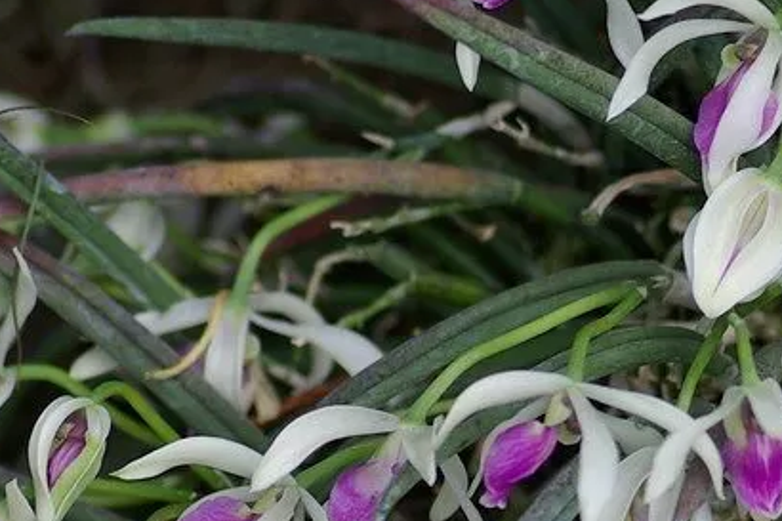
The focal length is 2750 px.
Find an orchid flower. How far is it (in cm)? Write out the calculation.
Position in the image: (246, 348)
Edges: (77, 359), (376, 352)
Apparent size = sqrt((376 - 77)^2 + (359 - 352)^2) = 299 px
Actual size ≈ 4.3 cm
Depth = focal length * actual size / apparent size = 2750 * 4.3 / 299 = 39.5 cm
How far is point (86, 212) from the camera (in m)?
0.396
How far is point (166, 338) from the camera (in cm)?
40.5
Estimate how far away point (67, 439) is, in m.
0.366
